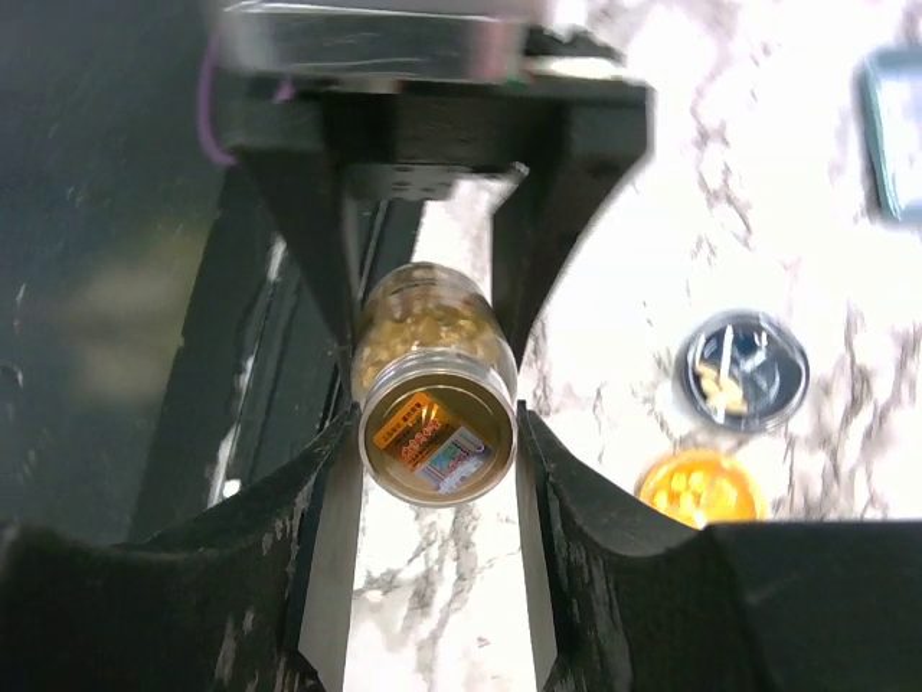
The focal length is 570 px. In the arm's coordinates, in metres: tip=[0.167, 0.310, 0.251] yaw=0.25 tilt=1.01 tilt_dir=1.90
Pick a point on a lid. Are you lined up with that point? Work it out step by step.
Lid: at (744, 368)
Where the gripper would land, going straight down: (441, 423)
Error right in the picture ≈ 0.154 m
Error up in the picture ≈ 0.035 m
Picture right, in the arm's axes = (cos(yaw), sin(yaw)) = (cos(0.25), sin(0.25)) = (0.969, 0.247)
Picture up, in the arm's axes = (-sin(yaw), cos(yaw)) = (-0.247, 0.969)
Move = error right · picture right + error up · picture up = 0.154 · (0.969, 0.247) + 0.035 · (-0.247, 0.969) = (0.141, 0.072) m
Goal = tip + move = (0.167, 0.310) + (0.141, 0.072) = (0.308, 0.382) m
Distance to move = √(0.141² + 0.072²) = 0.158 m
Lined up (within 0.02 m)? 0.158 ≥ 0.02, so no
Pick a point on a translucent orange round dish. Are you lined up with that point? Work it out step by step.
Translucent orange round dish: at (699, 486)
Where the gripper would land, going straight down: (441, 423)
Error right in the picture ≈ 0.125 m
Error up in the picture ≈ -0.039 m
Picture right, in the arm's axes = (cos(yaw), sin(yaw)) = (cos(0.25), sin(0.25)) = (0.969, 0.247)
Picture up, in the arm's axes = (-sin(yaw), cos(yaw)) = (-0.247, 0.969)
Move = error right · picture right + error up · picture up = 0.125 · (0.969, 0.247) + (-0.039) · (-0.247, 0.969) = (0.131, -0.007) m
Goal = tip + move = (0.167, 0.310) + (0.131, -0.007) = (0.298, 0.303) m
Distance to move = √(0.131² + (-0.007)²) = 0.131 m
Lined up (within 0.02 m)? 0.131 ≥ 0.02, so no
